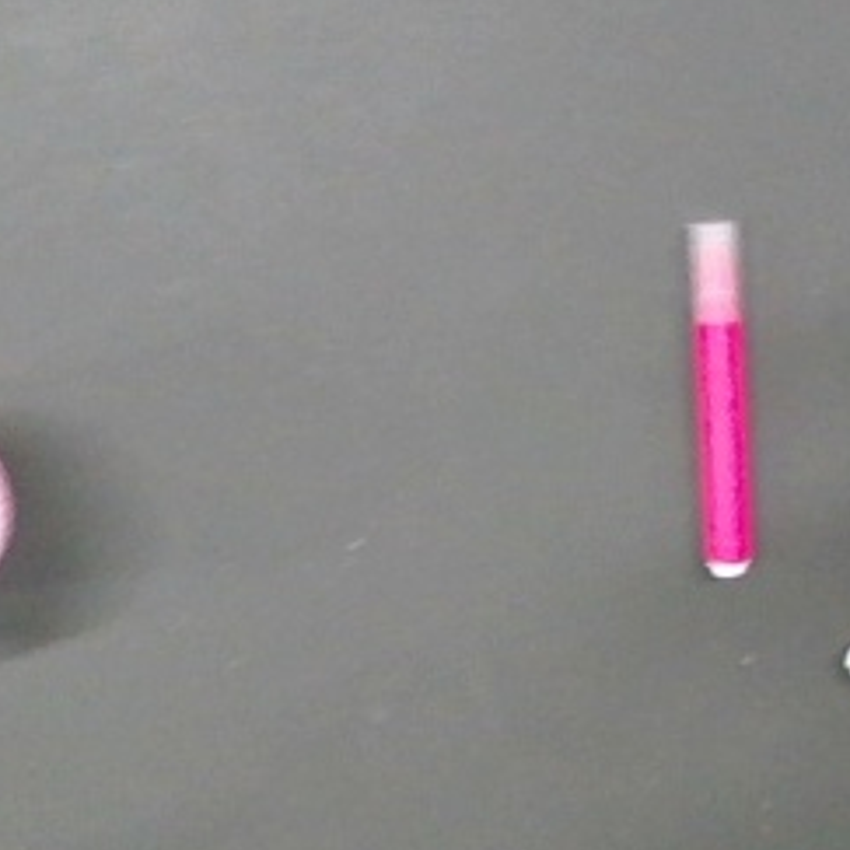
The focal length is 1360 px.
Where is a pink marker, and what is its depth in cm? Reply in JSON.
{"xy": [718, 393], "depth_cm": 49.4}
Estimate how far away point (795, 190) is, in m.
0.483
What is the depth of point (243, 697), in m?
0.534
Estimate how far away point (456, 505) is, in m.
0.513
